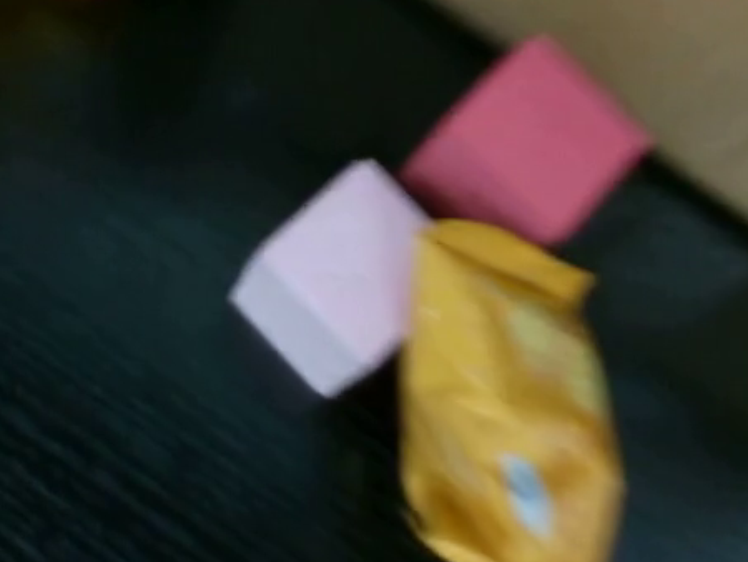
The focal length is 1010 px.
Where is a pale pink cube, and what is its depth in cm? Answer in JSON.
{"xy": [333, 278], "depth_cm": 22.9}
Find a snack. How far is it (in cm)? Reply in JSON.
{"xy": [509, 418], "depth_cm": 21.9}
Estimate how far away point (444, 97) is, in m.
0.288
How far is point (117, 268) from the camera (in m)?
0.256
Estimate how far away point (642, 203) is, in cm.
29.5
